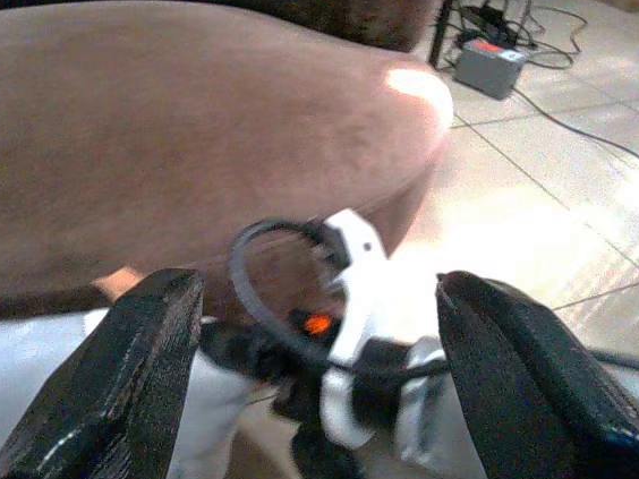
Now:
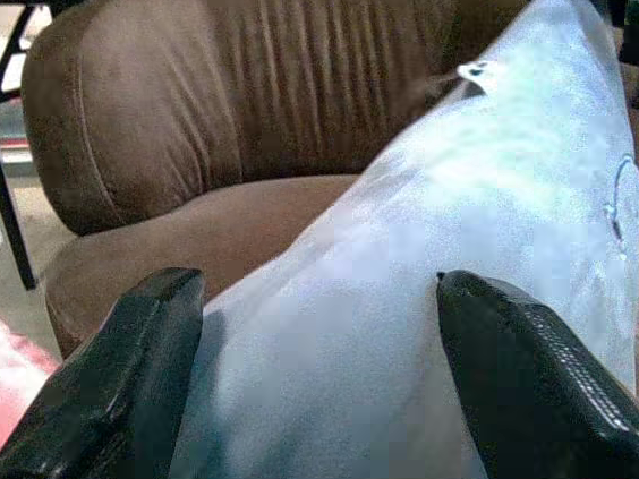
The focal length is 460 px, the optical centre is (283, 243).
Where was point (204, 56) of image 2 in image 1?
out of view
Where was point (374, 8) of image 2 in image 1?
out of view
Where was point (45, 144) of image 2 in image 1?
out of view
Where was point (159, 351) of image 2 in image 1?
on the gripper
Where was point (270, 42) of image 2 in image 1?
out of view
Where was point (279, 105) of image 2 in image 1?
out of view
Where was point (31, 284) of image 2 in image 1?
out of view
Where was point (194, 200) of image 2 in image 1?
out of view
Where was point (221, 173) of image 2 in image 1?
out of view
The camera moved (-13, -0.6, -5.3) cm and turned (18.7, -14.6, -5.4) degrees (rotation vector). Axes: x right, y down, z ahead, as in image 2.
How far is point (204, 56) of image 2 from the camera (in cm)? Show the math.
In image 1: out of view, so can't triangulate
Depth: about 71.0 cm
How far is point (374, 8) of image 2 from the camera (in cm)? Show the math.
In image 1: out of view, so can't triangulate
Depth: about 76.2 cm
